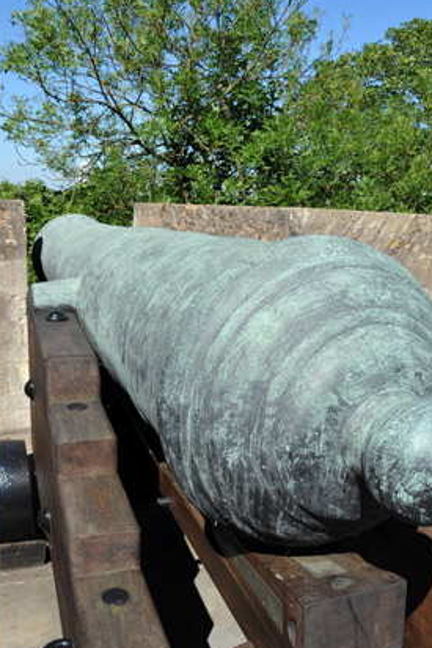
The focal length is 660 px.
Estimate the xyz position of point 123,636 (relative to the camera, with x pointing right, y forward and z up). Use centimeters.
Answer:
(-21, 148, -70)

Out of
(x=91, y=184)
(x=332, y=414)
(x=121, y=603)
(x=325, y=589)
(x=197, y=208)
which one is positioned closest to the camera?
(x=332, y=414)

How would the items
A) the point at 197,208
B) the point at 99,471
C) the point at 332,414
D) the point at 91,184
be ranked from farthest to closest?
the point at 91,184 > the point at 197,208 > the point at 99,471 > the point at 332,414

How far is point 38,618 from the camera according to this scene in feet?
9.71

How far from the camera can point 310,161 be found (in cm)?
655

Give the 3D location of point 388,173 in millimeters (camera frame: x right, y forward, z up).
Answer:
(1716, 6688, 1490)

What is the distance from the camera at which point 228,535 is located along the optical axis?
161 centimetres

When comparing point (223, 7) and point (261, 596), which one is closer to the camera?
point (261, 596)

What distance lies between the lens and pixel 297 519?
120 cm

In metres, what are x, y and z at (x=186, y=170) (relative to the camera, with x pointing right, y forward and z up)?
(-0.33, 7.31, 1.68)

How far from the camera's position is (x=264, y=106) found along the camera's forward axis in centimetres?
789

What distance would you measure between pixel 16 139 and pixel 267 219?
4.87m

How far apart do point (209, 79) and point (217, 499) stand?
720 centimetres

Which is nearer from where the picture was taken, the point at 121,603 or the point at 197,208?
the point at 121,603

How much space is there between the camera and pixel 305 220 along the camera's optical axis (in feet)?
13.0

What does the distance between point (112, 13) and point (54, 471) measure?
7143 mm

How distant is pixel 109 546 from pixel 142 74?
728 centimetres

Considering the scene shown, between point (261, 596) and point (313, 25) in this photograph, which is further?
point (313, 25)

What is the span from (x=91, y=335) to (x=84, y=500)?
0.86 meters

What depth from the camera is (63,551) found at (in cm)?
192

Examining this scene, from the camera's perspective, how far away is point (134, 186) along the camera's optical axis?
736 centimetres

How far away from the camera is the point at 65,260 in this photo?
3557 mm

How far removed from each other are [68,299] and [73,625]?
64.2 inches
